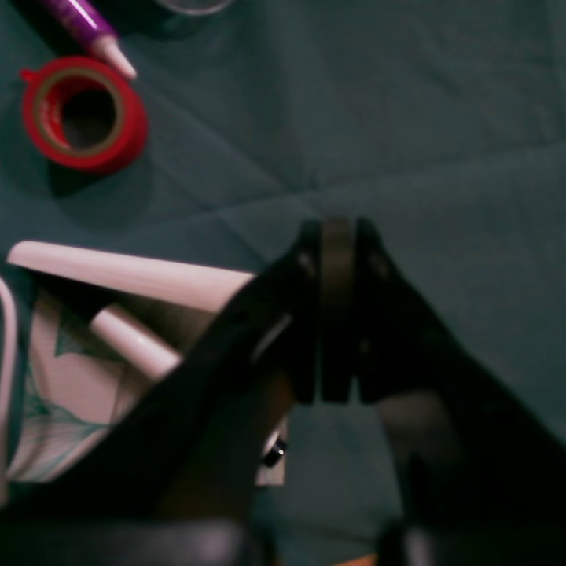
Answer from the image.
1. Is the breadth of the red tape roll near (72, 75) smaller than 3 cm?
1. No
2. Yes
1.
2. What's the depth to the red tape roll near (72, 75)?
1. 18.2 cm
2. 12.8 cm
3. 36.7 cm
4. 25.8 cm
1.
